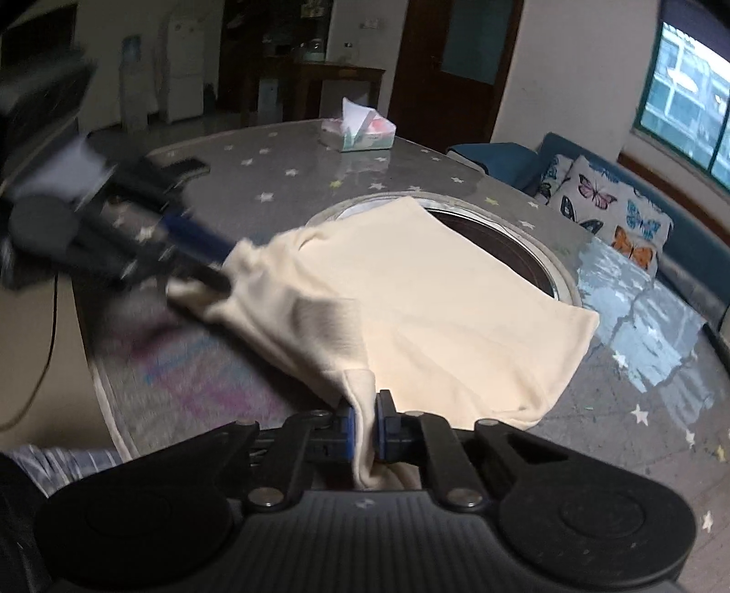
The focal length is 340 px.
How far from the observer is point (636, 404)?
236 mm

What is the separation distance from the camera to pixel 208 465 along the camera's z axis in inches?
2.48

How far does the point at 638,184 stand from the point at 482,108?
1182mm

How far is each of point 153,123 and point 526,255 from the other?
15.911 feet

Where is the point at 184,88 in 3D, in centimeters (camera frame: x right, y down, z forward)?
(-225.3, -282.5, 302.4)

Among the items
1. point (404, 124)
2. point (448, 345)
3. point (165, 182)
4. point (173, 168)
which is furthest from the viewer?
point (404, 124)

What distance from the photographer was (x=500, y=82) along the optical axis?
161.6 cm

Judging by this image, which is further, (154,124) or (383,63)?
(154,124)

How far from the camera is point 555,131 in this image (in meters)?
1.56

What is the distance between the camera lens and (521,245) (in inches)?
16.54

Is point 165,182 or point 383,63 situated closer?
point 165,182

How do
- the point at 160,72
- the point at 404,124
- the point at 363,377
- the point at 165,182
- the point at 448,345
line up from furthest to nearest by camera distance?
the point at 160,72 → the point at 404,124 → the point at 448,345 → the point at 165,182 → the point at 363,377

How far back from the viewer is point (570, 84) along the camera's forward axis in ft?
4.41

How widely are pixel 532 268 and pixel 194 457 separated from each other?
0.41 m

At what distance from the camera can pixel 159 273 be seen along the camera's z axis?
16.9 centimetres

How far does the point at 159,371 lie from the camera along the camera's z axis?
0.667 feet

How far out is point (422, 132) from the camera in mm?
2319

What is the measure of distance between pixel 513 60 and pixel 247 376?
2.26 metres

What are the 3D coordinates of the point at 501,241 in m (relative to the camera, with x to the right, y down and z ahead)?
(0.179, -0.100, 0.417)

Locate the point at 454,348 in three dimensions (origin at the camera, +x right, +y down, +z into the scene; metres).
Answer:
(0.068, 0.025, 0.254)

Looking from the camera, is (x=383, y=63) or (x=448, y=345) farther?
(x=383, y=63)

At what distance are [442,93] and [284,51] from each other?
2566 mm

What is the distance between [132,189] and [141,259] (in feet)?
0.20
